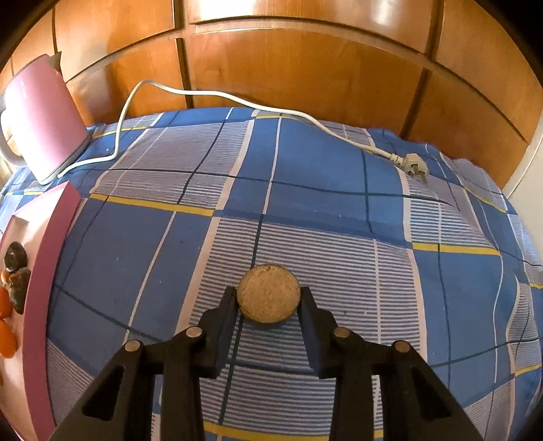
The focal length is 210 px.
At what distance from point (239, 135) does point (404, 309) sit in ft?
0.792

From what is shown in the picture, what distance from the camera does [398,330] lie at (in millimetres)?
114

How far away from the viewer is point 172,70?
23.7 cm

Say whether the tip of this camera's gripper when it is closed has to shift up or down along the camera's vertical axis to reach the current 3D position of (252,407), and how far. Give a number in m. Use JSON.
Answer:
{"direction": "down", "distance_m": 0.060}

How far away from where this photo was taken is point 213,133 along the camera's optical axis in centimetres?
23.2

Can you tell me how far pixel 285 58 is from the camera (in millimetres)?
216

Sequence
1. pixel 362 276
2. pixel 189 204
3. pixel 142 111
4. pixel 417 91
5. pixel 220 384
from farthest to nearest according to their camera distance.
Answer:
pixel 142 111, pixel 417 91, pixel 189 204, pixel 362 276, pixel 220 384

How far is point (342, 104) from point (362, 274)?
266 mm

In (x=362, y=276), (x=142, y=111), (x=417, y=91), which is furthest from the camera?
(x=142, y=111)

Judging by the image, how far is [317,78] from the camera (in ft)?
0.767

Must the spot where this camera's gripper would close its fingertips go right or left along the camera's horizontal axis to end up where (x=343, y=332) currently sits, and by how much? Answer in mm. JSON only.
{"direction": "right", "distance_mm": 30}

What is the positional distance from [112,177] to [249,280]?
0.213m

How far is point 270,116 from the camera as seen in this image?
9.02 inches

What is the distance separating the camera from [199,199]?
173mm

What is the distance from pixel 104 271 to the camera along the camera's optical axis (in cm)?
13.0

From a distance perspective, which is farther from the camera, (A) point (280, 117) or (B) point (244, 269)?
(A) point (280, 117)

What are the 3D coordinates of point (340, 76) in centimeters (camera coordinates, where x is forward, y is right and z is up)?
(22.3, 10.7, 23.4)

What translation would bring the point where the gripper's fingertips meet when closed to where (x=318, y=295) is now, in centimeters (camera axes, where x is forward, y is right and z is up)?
(0.1, 3.3, -0.2)

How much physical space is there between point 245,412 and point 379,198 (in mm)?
196

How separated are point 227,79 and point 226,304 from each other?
32.2 centimetres

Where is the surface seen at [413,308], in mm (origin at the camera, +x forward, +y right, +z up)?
(122, 111, -54)

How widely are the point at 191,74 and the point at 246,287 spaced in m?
0.342

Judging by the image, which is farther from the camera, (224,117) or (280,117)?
(224,117)

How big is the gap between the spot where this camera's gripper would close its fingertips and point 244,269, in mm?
24

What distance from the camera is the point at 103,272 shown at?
5.10 inches

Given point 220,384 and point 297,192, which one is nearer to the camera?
point 220,384

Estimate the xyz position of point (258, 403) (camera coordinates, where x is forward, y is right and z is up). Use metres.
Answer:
(0.091, -0.005, -0.094)
